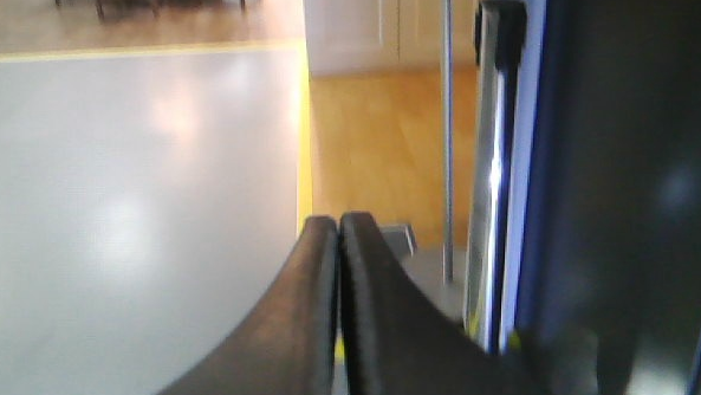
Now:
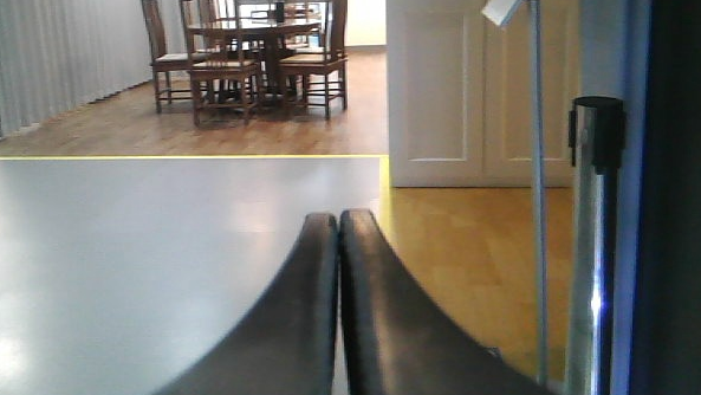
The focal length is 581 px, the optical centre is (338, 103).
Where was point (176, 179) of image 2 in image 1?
[85, 77]
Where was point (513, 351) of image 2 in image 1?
[425, 223]
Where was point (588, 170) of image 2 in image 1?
[491, 68]
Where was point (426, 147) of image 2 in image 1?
[342, 34]
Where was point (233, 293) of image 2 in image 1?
[156, 192]
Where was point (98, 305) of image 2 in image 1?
[15, 214]
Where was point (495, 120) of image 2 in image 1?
[410, 4]
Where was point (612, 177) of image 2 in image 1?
[513, 76]
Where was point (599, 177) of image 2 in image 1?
[501, 77]
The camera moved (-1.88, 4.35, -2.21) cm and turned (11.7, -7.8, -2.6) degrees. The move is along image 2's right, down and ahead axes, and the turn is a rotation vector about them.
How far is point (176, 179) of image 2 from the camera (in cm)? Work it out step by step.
In image 1: (85, 77)
Lens distortion: small
With the camera's turn undone = (85, 77) rotated by (-11.7, 7.8, 2.6) degrees = (171, 186)
Disparity in y = 186 − 179 = 7 px, too small to triangulate
Depth ≈ 330.9 cm
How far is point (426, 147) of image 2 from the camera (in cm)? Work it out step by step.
In image 1: (342, 34)
Lens distortion: small
With the camera's turn undone = (342, 34) rotated by (-11.7, 7.8, 2.6) degrees = (422, 155)
Disparity in y = 155 − 147 = 8 px, too small to triangulate
Depth ≈ 296.5 cm
